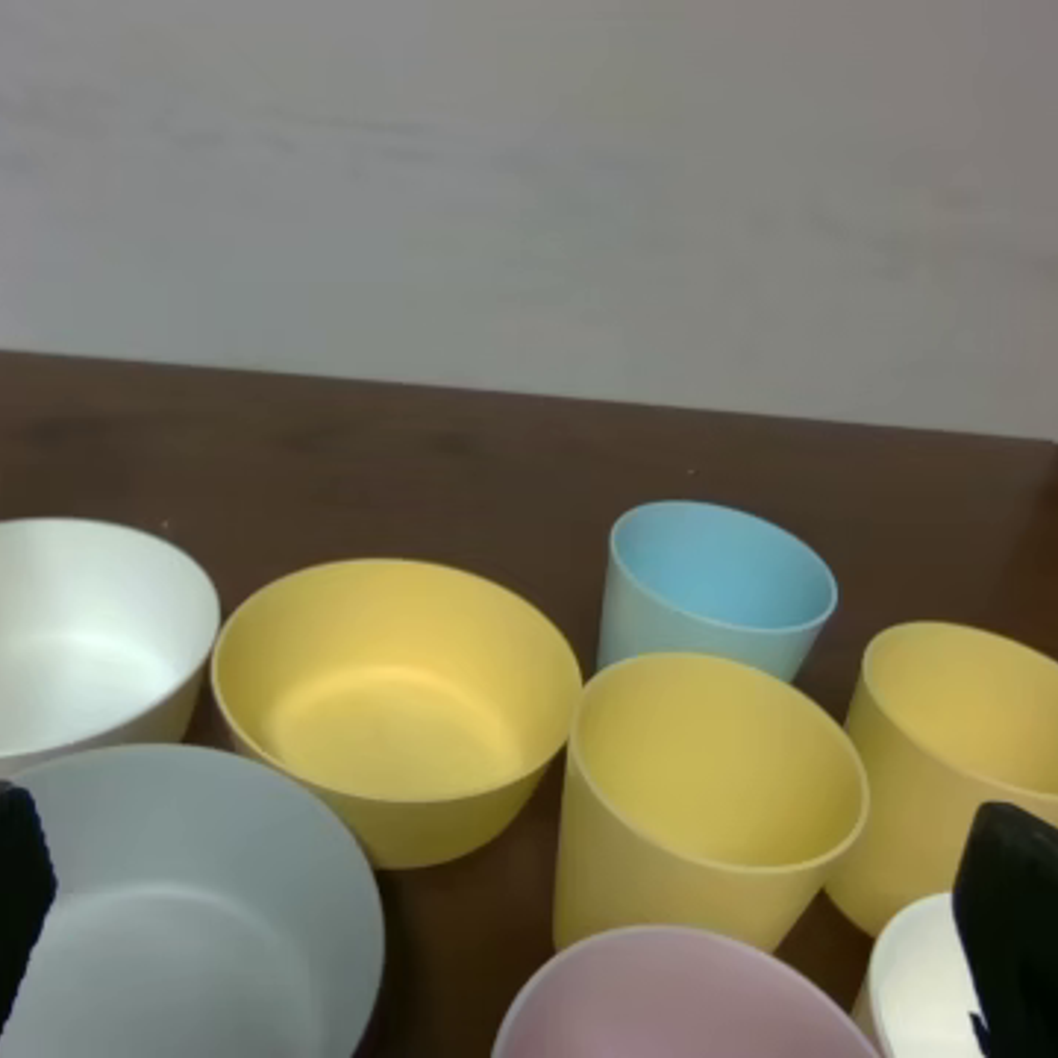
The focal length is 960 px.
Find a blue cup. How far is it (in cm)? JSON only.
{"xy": [721, 586], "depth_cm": 35.3}
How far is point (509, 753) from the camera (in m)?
0.34
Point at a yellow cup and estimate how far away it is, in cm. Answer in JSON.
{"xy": [715, 794], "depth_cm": 28.3}
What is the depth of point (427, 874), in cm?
29.4
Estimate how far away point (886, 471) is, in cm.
60.3
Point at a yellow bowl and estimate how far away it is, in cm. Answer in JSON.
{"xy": [395, 677], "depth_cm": 36.6}
